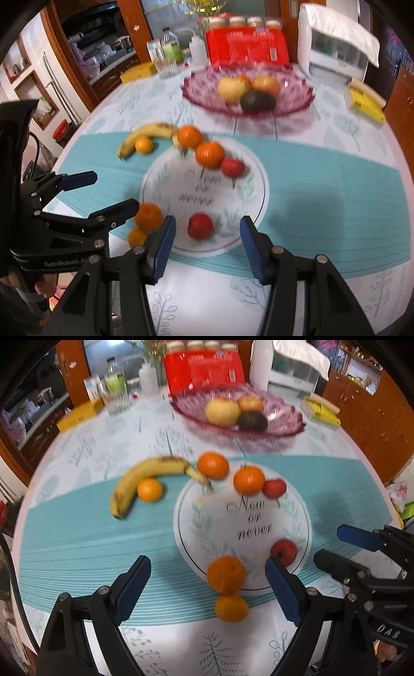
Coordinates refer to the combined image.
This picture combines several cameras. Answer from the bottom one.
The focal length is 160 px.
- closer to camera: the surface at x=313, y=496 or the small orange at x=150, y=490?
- the small orange at x=150, y=490
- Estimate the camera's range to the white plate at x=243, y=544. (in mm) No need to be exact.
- 194 millimeters
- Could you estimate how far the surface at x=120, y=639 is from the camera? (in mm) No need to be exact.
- 41 millimeters
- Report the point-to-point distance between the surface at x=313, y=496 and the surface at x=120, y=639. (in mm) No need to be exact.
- 304 millimeters
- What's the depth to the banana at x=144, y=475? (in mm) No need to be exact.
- 210 millimeters
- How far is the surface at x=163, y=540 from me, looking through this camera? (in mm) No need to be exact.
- 194 millimeters
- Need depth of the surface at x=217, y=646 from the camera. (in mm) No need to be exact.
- 135 millimeters
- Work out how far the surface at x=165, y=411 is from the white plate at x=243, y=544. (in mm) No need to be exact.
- 381 millimeters
